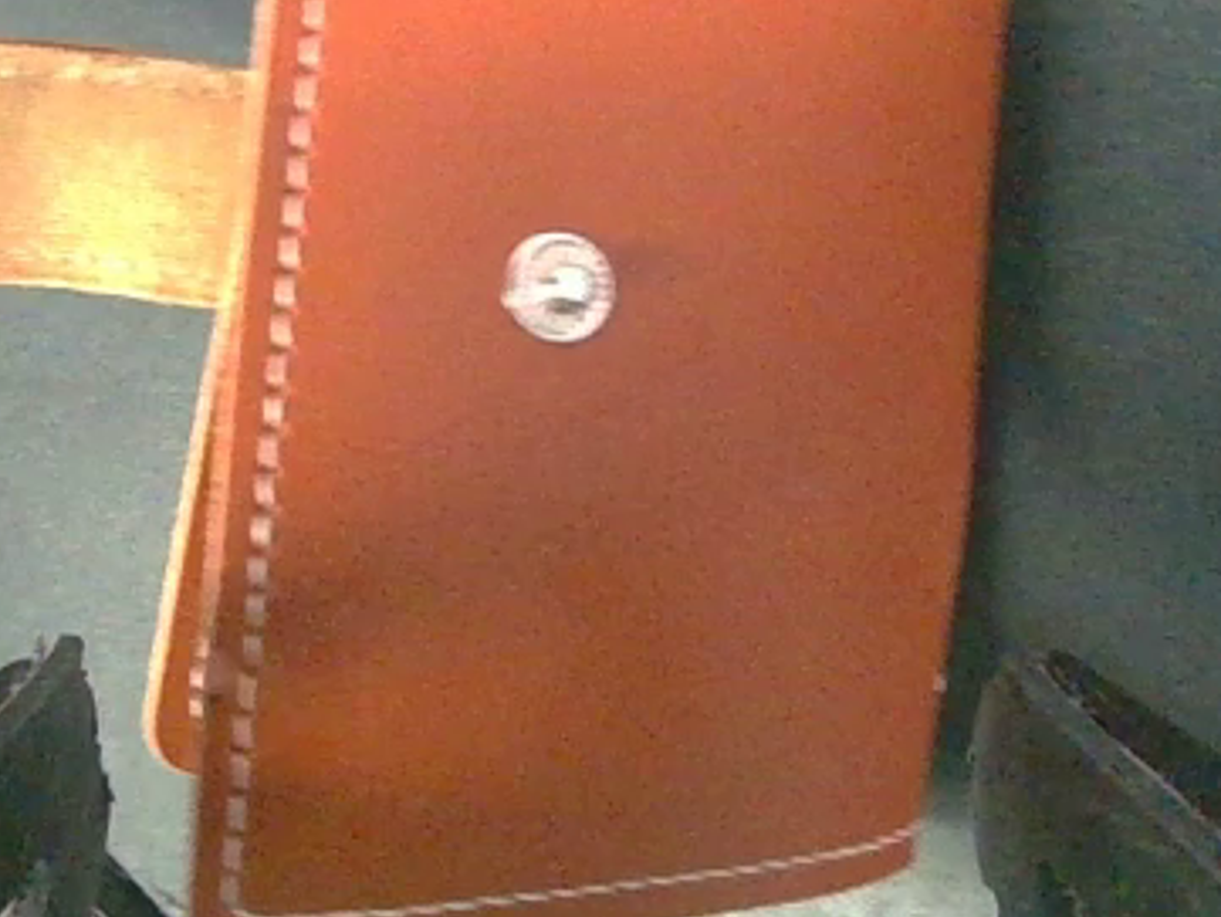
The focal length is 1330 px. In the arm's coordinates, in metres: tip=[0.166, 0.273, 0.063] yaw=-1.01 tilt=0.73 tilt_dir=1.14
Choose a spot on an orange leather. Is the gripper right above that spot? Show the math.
Orange leather: at (569, 631)
Spot straight below the gripper: (602, 699)
Gap right in the picture ≈ -0.003 m
Gap up in the picture ≈ 0.005 m
Picture right, in the arm's axes = (cos(yaw), sin(yaw)) = (cos(-1.01), sin(-1.01)) = (0.532, -0.847)
Picture up, in the arm's axes = (-sin(yaw), cos(yaw)) = (0.847, 0.532)
Move = gap right × picture right + gap up × picture up = -0.003 × (0.532, -0.847) + 0.005 × (0.847, 0.532) = (0.003, 0.005) m
New position = tip + move = (0.166, 0.273) + (0.003, 0.005) = (0.169, 0.278) m
Length of the move = √(0.003² + 0.005²) = 0.006 m
Lined up (within 0.02 m)? 0.006 < 0.02, so yes
